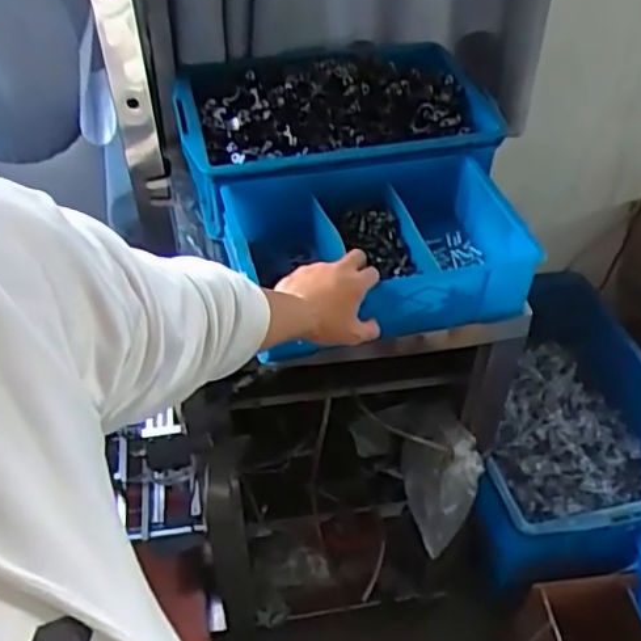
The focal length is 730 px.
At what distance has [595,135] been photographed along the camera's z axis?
5.770 ft

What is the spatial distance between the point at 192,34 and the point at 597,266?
3.895 ft

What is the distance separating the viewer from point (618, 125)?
173.4cm

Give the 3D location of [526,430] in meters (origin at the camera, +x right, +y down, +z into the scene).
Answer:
(0.465, 0.248, 1.639)

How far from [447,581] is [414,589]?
7.5 cm

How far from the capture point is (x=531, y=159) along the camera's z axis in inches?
70.68

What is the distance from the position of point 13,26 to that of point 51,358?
0.852 meters

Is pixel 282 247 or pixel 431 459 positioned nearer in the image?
pixel 282 247

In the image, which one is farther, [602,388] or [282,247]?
[602,388]

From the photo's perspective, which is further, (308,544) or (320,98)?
(308,544)

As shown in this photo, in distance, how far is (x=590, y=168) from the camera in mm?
1782

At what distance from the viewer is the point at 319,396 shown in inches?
40.81

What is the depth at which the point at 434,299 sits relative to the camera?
83.6cm

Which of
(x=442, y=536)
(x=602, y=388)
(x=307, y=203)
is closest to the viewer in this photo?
(x=307, y=203)

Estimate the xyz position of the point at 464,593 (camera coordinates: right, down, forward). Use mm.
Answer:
(306, 578, 1546)

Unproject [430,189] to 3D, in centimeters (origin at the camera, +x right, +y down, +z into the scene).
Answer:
(14.8, -17.6, 97.5)

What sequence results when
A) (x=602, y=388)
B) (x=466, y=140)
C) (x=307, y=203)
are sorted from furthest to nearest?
(x=602, y=388) → (x=466, y=140) → (x=307, y=203)

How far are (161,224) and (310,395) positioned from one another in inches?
17.35

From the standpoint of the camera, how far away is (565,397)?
5.602 ft

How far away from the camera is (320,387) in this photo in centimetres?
103.3

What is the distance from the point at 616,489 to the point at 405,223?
96.1cm

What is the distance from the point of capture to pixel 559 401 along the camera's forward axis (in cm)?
169.7

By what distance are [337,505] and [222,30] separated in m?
0.792
